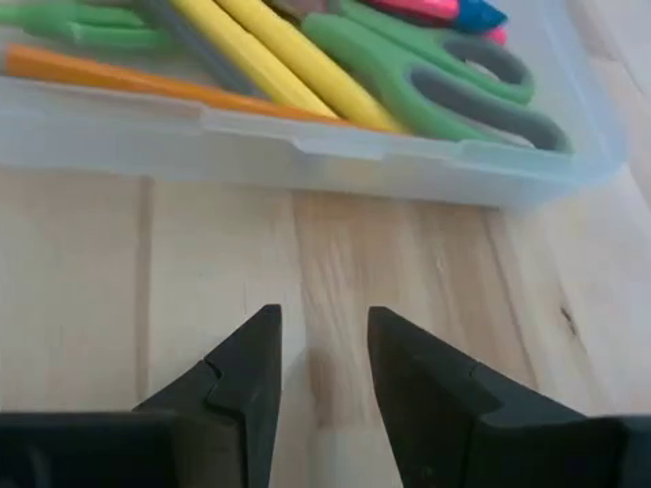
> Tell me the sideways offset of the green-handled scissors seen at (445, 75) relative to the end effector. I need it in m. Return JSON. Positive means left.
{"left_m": -0.047}
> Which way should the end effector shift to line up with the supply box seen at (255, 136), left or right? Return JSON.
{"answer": "left"}
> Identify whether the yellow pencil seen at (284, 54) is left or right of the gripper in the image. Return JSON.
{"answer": "left"}
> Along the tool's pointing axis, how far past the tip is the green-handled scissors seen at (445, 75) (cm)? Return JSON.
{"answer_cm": 7.3}
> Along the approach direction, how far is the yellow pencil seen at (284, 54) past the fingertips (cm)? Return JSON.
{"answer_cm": 6.2}
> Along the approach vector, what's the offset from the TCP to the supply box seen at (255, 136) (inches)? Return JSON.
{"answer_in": 0.7}
